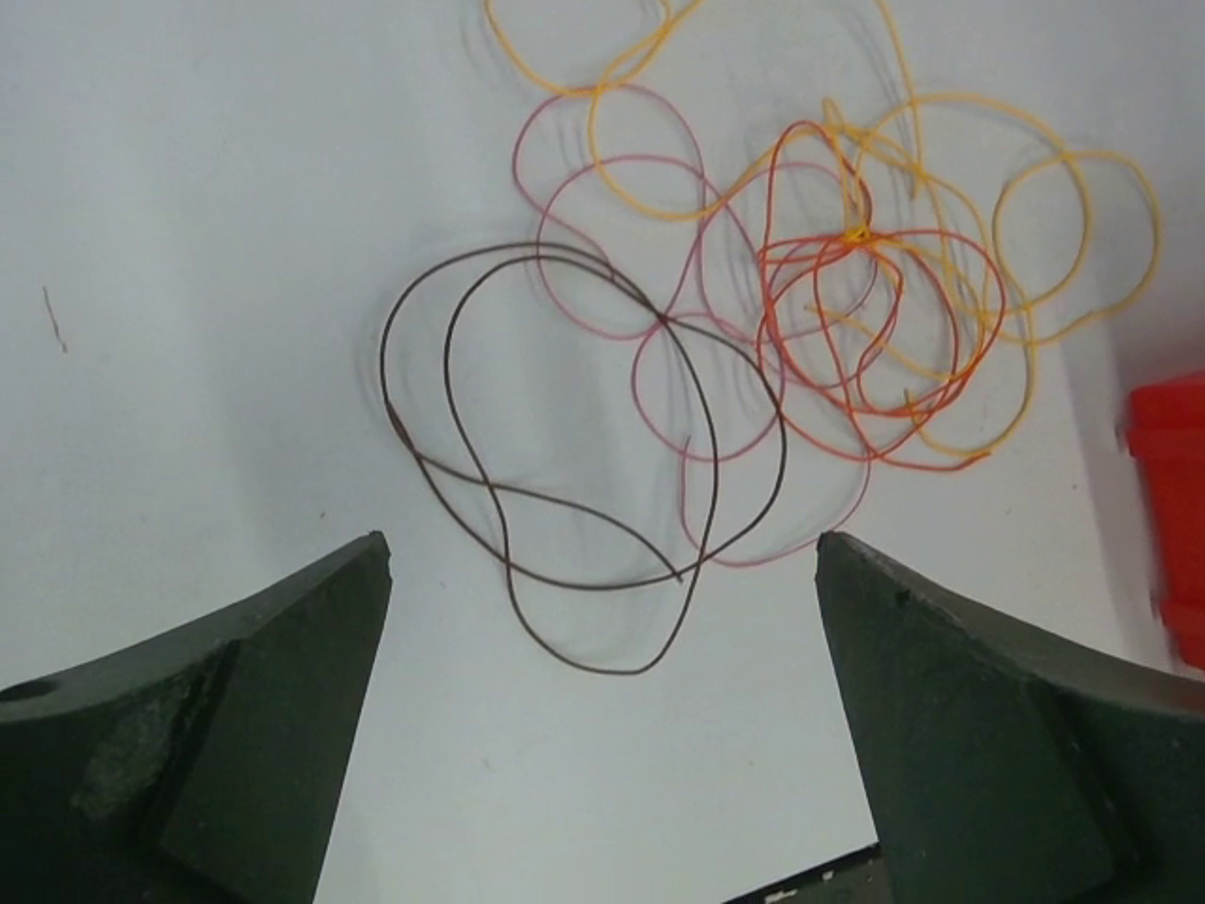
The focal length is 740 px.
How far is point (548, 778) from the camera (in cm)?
31.5
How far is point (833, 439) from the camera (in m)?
0.339
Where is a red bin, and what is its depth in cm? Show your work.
Pixel: (1164, 409)
Opposite edges: (1166, 383), (1166, 624)
Apparent span = 624 − 383 = 241 px
Physical span ≈ 12.3 cm
Distance = focal length × physical span ÷ apparent span = 740 × 12.3 ÷ 241 = 37.8 cm
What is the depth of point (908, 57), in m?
0.344
